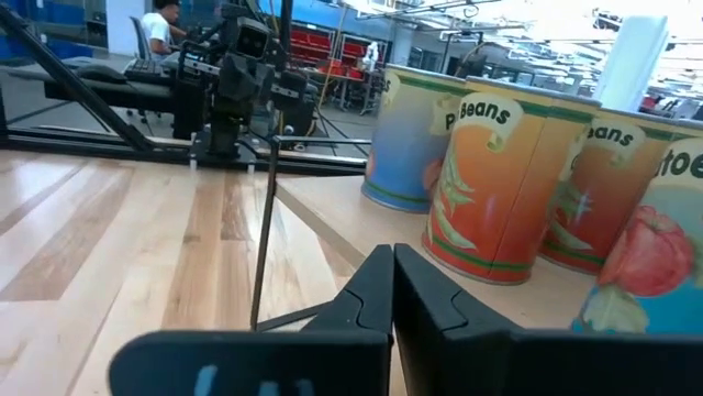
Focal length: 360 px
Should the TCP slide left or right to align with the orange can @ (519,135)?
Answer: right
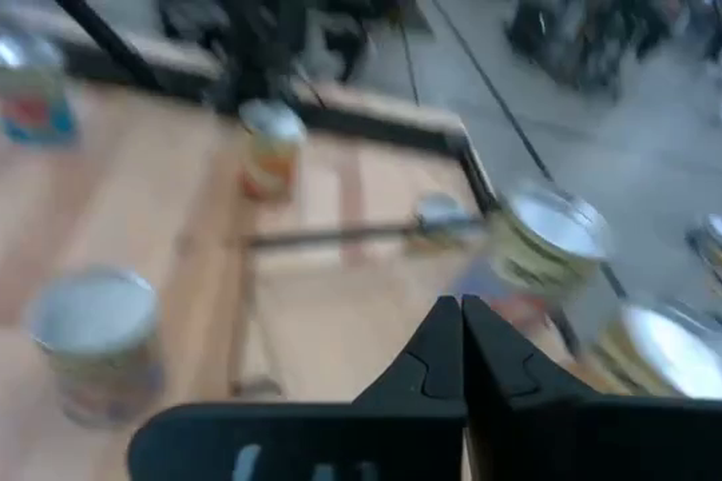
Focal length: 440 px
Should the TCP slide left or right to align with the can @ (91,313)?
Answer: left
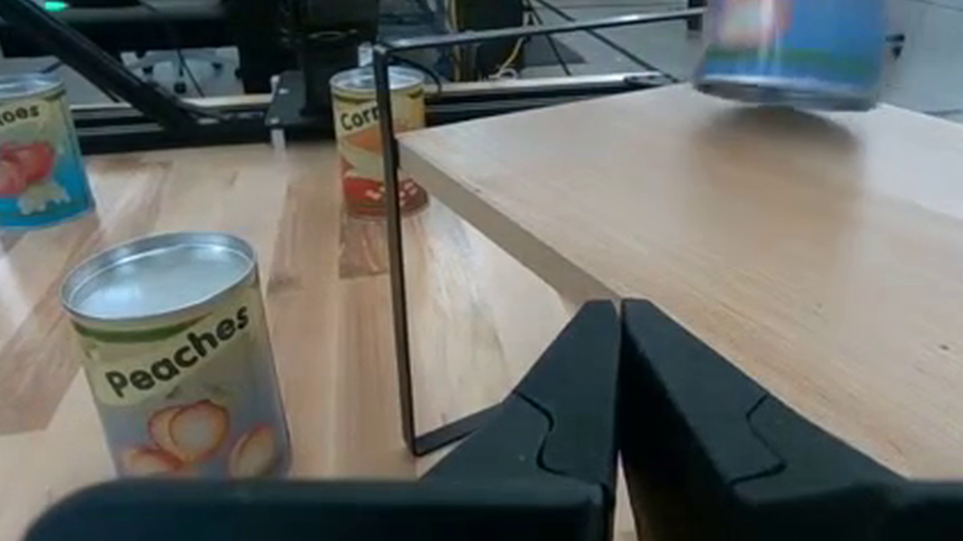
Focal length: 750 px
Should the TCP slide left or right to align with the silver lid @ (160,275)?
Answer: left
